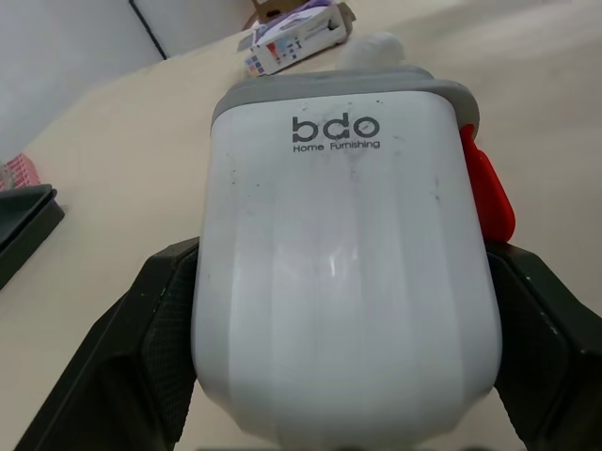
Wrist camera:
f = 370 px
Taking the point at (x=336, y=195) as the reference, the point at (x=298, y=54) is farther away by 34.8 cm.
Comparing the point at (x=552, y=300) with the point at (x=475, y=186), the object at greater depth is the point at (x=475, y=186).
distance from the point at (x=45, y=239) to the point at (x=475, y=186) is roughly 38.6 cm
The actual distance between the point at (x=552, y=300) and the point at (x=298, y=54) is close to 41.7 cm.
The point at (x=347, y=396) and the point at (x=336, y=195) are 3.6 cm apart.
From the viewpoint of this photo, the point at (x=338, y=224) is 7.0 cm away.
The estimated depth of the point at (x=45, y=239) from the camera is 34.8 cm.
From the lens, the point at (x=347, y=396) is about 6.2 cm away.
